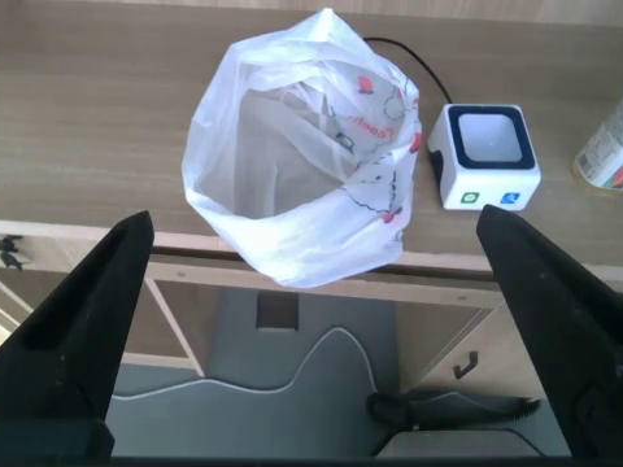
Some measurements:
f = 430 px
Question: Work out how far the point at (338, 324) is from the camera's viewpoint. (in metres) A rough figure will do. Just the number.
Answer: 1.16

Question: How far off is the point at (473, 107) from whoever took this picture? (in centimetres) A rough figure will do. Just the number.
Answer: 51

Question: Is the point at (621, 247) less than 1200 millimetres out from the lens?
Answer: Yes

